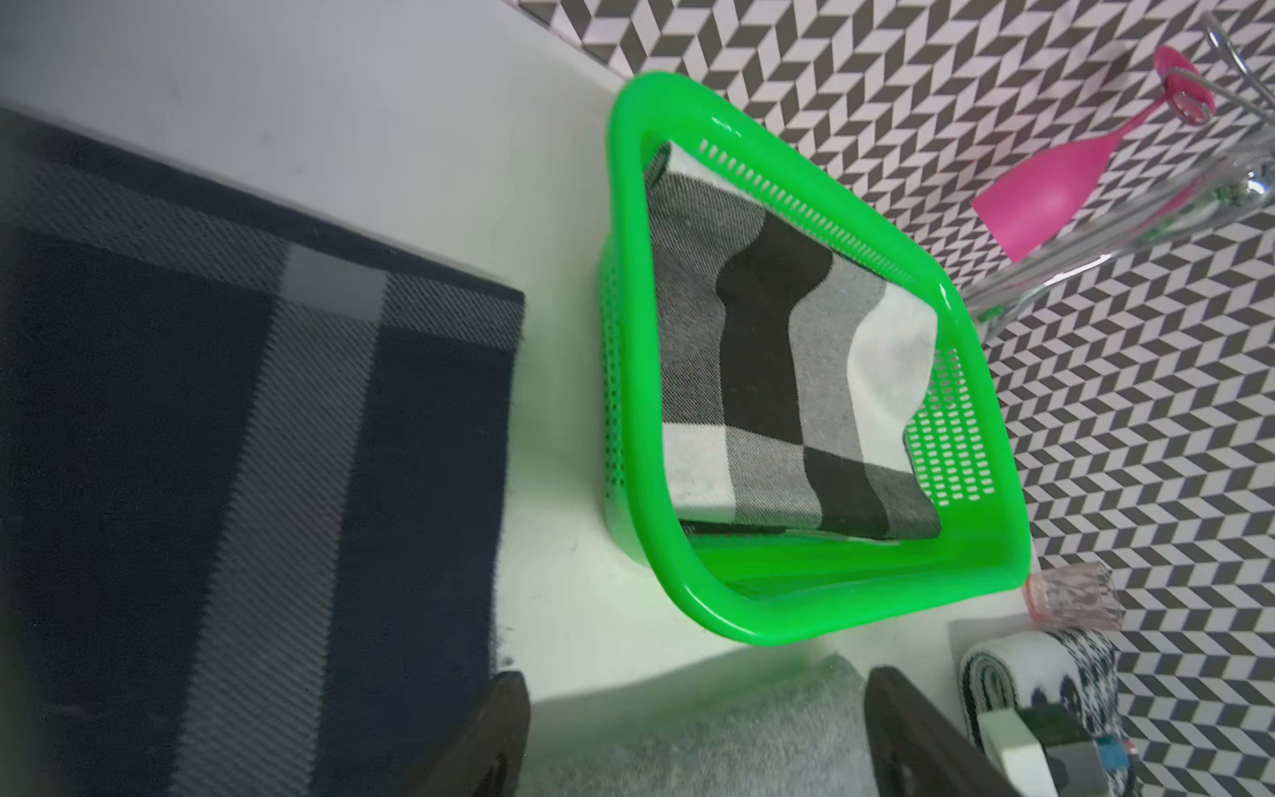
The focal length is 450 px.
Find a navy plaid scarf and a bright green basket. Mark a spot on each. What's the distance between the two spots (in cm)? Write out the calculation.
Navy plaid scarf: pixel (206, 448), depth ≈ 15.7 cm
Bright green basket: pixel (759, 621), depth ≈ 17.1 cm
Gap in the image plane ≈ 20.8 cm
Depth gap = 17.1 - 15.7 = 1.4 cm
Distance = √(gap in the image plane² + depth gap²) = √(20.8² + 1.4²) = 20.8 cm
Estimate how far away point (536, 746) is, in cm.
20.5
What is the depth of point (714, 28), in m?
0.368
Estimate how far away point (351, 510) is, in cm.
17.7
